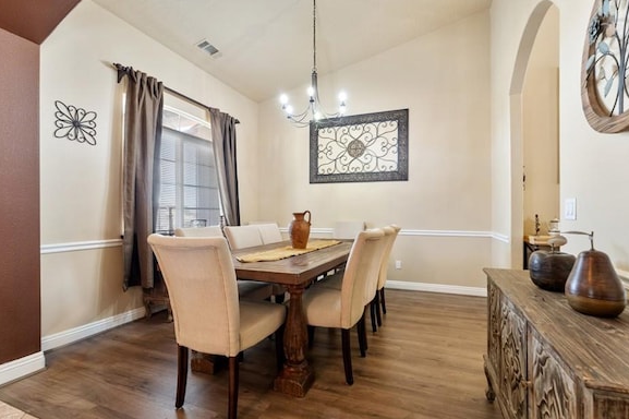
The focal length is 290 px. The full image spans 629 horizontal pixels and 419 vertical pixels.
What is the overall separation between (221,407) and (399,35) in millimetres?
4273

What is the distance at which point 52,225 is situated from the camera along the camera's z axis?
2.42 meters

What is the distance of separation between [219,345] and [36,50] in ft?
7.75

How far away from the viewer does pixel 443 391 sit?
1.68 m

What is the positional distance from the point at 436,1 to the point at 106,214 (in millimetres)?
4065

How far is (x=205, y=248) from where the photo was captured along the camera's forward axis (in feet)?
4.56

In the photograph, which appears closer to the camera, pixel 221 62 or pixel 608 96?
pixel 608 96

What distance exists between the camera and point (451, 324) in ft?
8.74

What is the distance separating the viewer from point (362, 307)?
2.03m

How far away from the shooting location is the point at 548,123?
10.9 feet

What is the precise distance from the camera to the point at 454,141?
3655mm

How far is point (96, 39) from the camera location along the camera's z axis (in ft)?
8.81

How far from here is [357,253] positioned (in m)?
1.78

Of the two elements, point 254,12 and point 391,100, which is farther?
point 391,100

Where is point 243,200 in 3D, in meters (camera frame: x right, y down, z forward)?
(-1.09, -0.14, 4.57)

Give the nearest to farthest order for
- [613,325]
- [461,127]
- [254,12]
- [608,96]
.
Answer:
1. [613,325]
2. [608,96]
3. [254,12]
4. [461,127]

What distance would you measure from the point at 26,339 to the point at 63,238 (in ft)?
2.61

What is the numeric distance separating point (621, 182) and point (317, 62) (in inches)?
145

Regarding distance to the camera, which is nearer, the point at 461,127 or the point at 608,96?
the point at 608,96

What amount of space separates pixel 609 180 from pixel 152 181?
3.39 m

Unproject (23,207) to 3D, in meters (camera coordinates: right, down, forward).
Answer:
(-1.92, -0.01, 2.01)

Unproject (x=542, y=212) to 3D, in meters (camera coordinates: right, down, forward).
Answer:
(2.71, 0.03, 3.32)

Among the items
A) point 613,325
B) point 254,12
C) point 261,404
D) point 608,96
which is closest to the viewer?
point 613,325
